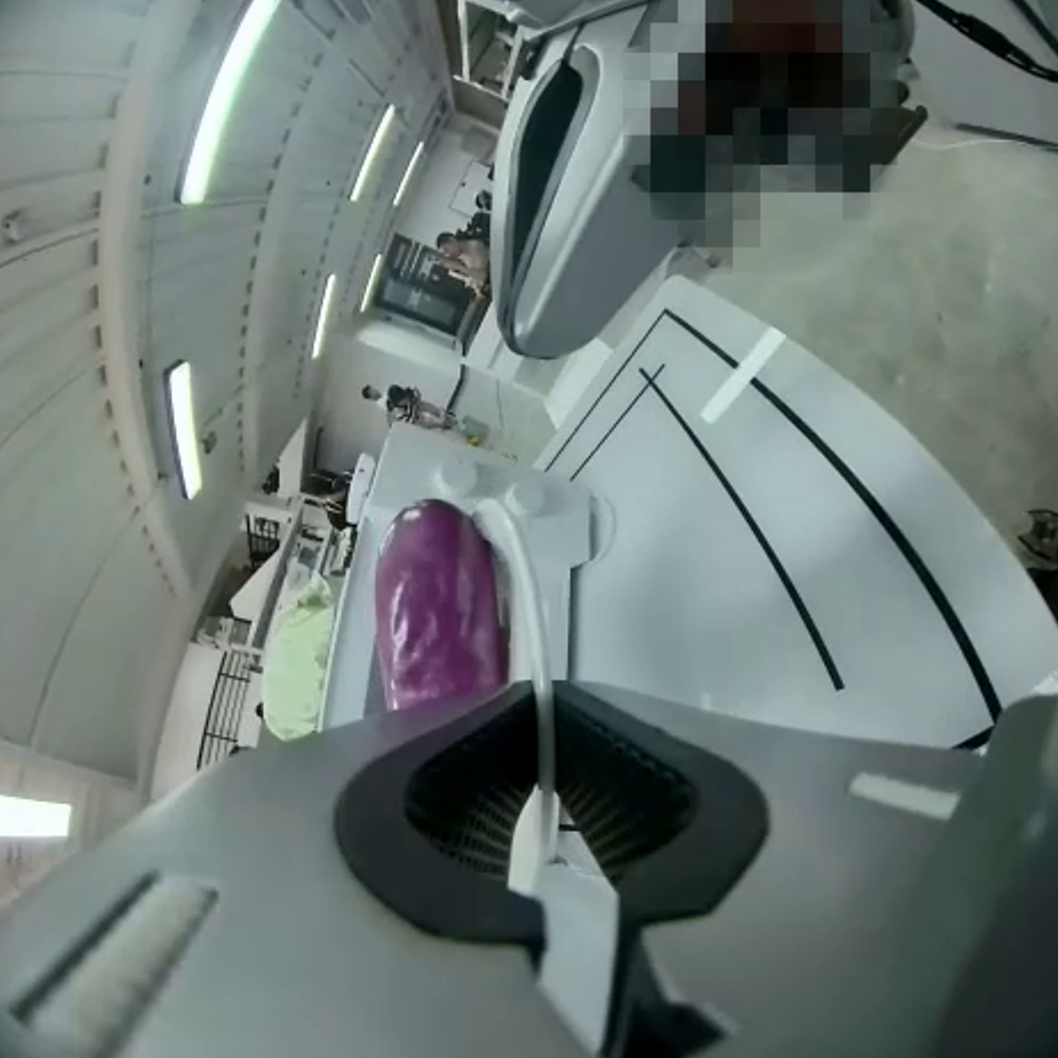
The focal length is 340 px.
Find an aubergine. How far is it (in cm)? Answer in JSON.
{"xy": [433, 605], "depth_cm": 11.6}
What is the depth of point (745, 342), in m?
0.27
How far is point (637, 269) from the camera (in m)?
0.08
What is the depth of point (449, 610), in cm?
11.7
